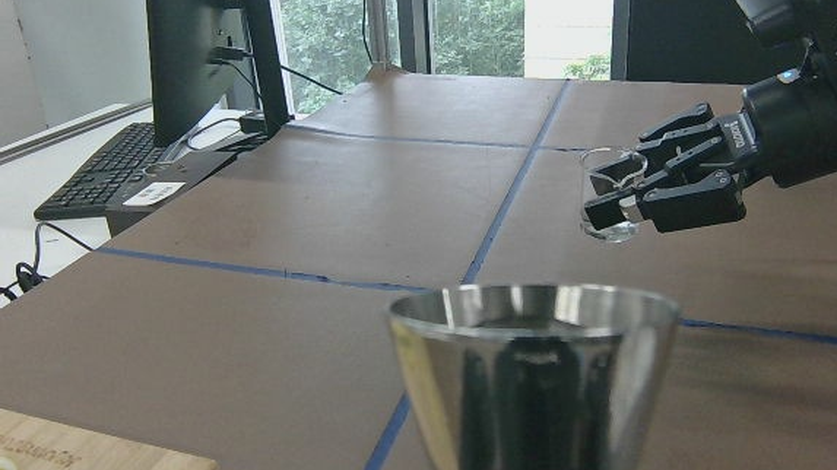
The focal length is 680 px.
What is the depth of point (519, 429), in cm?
21.7
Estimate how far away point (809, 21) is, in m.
0.40
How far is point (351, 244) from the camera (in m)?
0.71
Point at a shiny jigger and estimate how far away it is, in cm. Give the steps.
Position in the image: (530, 421)
Edge pixels: (412, 407), (650, 407)
Size in the image = 650 - 412 = 238 px
True size ≈ 8.2 cm
Depth = focal length * true size / size in the image = 680 * 8.2 / 238 = 23.4 cm
